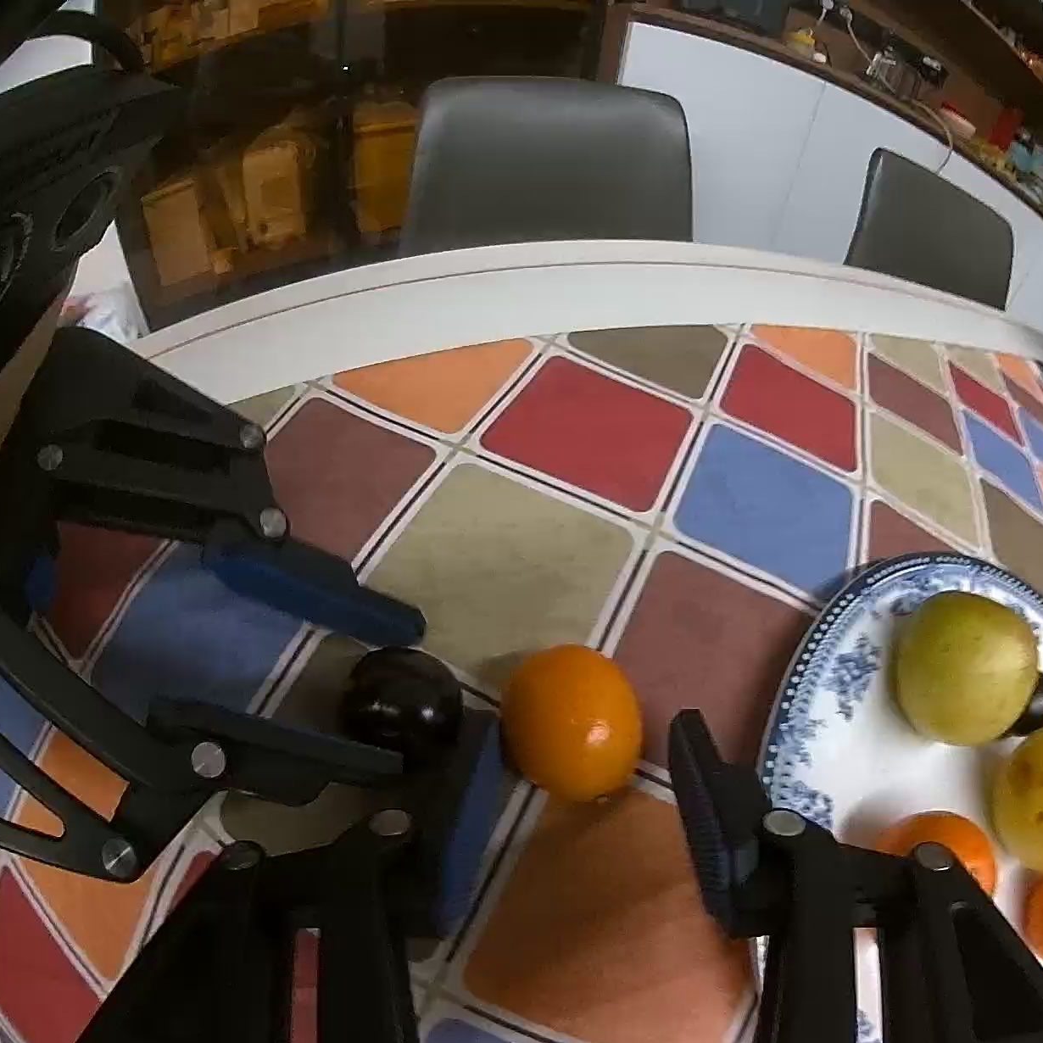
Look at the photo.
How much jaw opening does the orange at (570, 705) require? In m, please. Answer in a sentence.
From the image, the width of the orange at (570, 705) is estimated at 0.031 meters.
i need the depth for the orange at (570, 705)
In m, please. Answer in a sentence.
Seen from the camera, the orange at (570, 705) lies at a depth of 0.109 meters.
